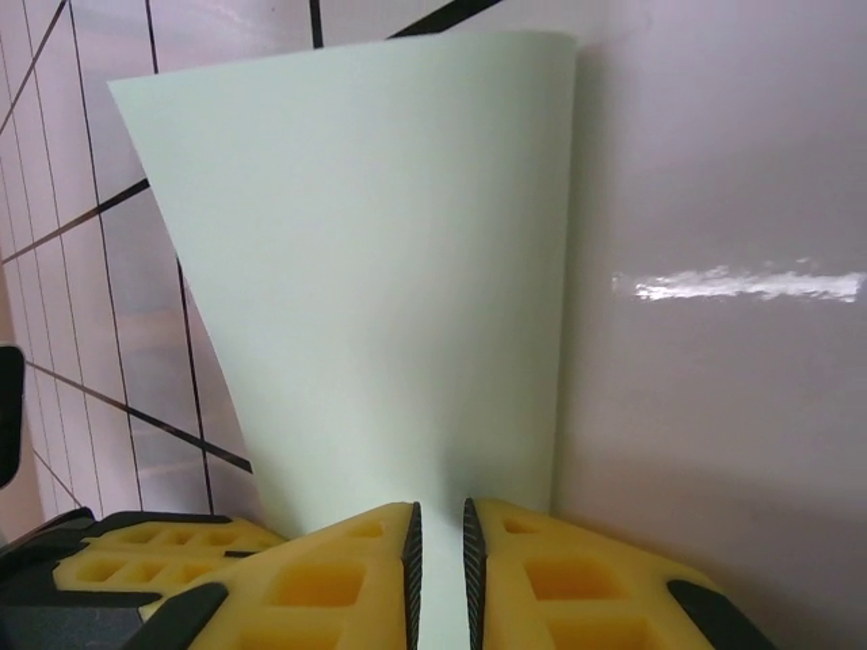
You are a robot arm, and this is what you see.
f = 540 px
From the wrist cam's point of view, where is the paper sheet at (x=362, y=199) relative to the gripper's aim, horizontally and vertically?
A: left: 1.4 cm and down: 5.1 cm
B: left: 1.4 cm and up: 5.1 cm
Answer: B
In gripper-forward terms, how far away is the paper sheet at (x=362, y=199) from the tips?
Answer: 2.5 cm.
